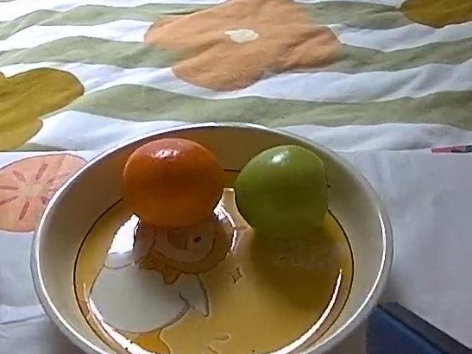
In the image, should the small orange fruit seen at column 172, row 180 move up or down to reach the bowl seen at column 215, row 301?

down

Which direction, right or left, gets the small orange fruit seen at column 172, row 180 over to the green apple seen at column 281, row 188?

right

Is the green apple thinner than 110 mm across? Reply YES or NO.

YES

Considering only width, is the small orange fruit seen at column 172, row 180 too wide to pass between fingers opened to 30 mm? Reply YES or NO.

YES

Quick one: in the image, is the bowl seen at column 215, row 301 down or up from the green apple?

down

